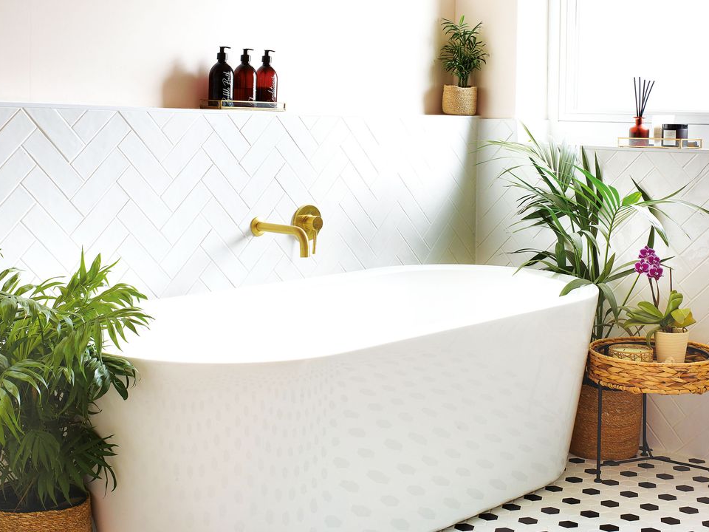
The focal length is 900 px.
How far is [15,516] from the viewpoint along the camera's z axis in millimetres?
2143

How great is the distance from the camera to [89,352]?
205 cm

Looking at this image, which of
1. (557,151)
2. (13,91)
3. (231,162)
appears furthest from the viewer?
(557,151)

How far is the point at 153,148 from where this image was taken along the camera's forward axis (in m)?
2.76

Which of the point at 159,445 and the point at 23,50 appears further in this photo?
the point at 23,50

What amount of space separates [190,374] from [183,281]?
0.87 meters

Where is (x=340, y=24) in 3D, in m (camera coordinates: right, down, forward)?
(-0.06, -0.92, 3.43)

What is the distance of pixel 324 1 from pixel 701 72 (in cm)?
143

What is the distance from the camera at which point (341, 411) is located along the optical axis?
2.26m

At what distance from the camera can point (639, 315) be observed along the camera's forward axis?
3118mm

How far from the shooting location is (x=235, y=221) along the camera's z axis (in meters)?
3.01

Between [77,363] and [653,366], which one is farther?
[653,366]

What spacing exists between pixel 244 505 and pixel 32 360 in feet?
2.00

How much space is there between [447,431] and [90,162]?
1.29 m

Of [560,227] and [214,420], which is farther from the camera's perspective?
[560,227]

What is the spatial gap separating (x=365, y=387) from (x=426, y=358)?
8.6 inches

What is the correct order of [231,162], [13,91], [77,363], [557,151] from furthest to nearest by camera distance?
[557,151] > [231,162] > [13,91] > [77,363]

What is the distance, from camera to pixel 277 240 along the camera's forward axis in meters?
3.16

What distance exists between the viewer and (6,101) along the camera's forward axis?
2493mm

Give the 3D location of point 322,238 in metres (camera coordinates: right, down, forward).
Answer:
(-0.12, -0.10, 3.32)

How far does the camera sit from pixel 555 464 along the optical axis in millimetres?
3053

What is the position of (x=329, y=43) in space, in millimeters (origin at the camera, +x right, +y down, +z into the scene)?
(-94, -845, 3402)

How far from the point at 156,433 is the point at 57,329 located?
335 mm
